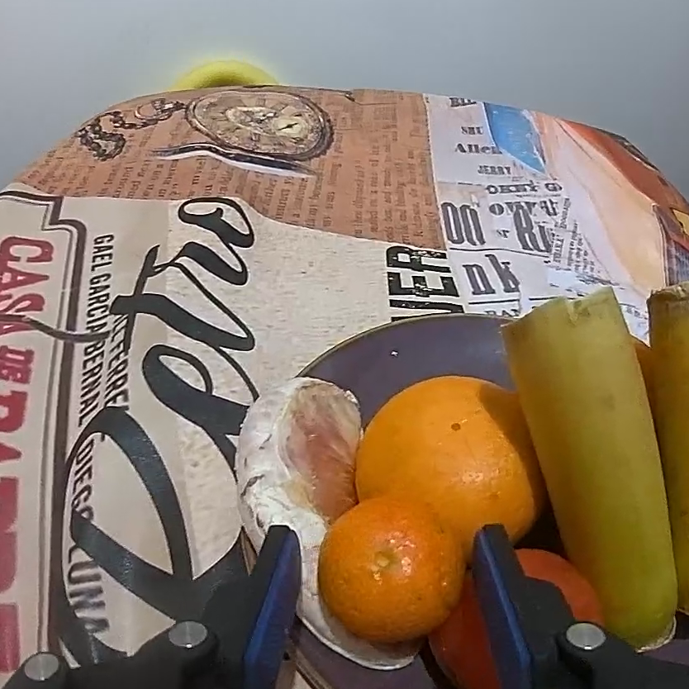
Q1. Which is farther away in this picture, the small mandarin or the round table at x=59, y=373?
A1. The round table

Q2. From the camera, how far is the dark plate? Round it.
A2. Roughly 9 inches

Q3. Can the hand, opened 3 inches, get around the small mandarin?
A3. Yes

